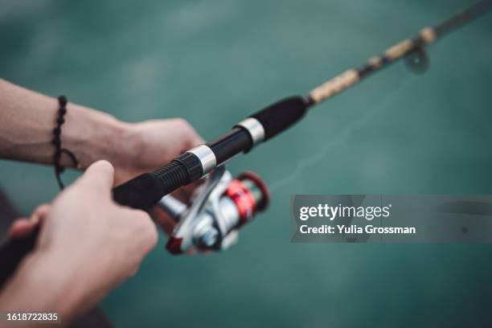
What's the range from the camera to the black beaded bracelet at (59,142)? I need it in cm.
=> The camera is 57.9 cm from the black beaded bracelet at (59,142).
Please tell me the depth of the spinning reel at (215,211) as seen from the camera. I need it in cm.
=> The depth is 55.3 cm.
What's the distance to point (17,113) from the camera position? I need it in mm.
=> Maybe 555 mm.
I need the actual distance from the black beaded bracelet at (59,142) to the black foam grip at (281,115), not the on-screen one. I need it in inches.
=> Estimated: 8.3 in.
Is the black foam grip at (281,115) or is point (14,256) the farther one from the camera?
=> The black foam grip at (281,115) is the farther one.
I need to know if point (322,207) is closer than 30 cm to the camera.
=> nope
